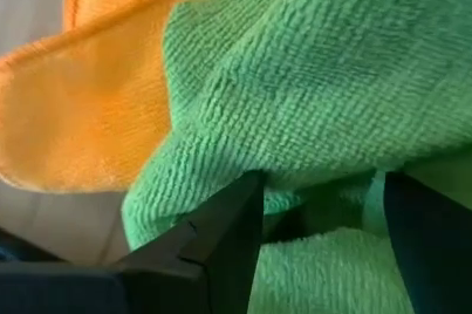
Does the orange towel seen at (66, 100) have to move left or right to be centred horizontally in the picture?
right

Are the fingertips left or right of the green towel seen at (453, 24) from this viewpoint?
left

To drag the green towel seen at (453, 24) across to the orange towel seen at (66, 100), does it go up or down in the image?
down

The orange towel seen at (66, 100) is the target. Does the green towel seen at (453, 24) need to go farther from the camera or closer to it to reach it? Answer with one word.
farther

